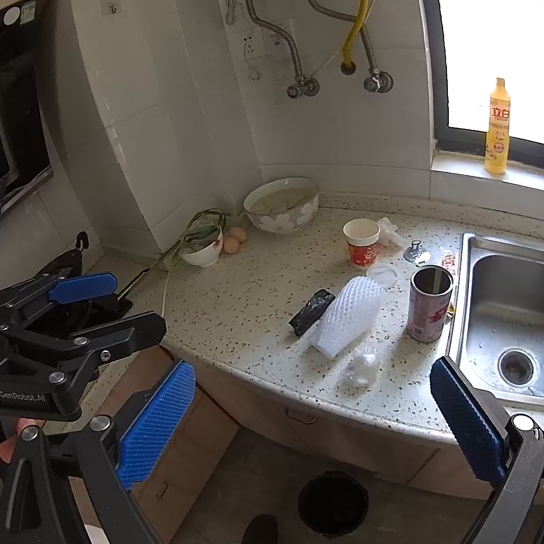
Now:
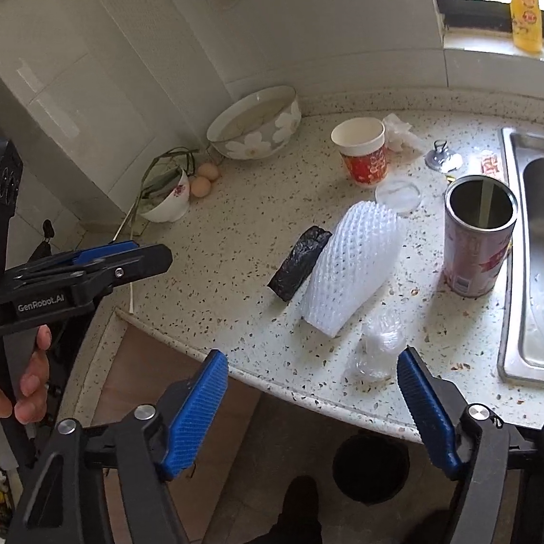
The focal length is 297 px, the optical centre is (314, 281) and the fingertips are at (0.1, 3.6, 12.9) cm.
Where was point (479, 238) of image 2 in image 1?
[428, 299]
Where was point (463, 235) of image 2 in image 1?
[419, 298]
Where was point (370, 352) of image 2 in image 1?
[357, 366]
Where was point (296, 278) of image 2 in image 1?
[308, 321]
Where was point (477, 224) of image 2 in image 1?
[428, 292]
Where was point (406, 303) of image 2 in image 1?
[380, 343]
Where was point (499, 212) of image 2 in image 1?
[443, 288]
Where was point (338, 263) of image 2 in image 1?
[341, 310]
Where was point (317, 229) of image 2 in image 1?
[324, 291]
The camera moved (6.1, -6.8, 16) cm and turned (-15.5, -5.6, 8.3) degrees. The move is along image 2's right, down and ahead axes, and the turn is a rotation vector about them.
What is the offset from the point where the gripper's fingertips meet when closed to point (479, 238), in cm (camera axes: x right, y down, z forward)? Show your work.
Same point in image 1: (428, 299)
Lens distortion: too large to triangulate
Estimated depth ≈ 19.9 cm
Right of the camera ≈ 12.6 cm
Down from the camera ≈ -3.3 cm
Offset = (right, down, depth) − fingertips = (12.6, -3.3, 19.9) − (0.1, 3.6, 12.9) = (12.5, -6.9, 7.0) cm
Is that point where the fingertips would close? no
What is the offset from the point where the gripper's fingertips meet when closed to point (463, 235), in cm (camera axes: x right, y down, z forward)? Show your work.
Same point in image 1: (419, 298)
Lens distortion: too large to triangulate
Estimated depth ≈ 21.0 cm
Right of the camera ≈ 11.7 cm
Down from the camera ≈ -3.6 cm
Offset = (right, down, depth) − fingertips = (11.7, -3.6, 21.0) − (0.1, 3.6, 12.9) = (11.6, -7.2, 8.1) cm
Is that point where the fingertips would close? no
